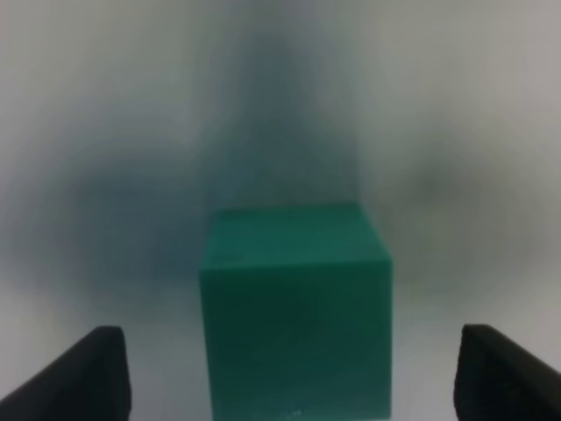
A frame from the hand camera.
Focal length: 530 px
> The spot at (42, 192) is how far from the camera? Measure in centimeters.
14.2 centimeters
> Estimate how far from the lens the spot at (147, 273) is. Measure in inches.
5.9 inches
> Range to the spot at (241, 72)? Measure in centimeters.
13.3 centimeters
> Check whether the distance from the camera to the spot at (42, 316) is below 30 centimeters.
yep
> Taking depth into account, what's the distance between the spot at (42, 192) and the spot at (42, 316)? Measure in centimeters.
3.6 centimeters
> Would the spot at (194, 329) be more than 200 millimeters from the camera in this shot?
nope
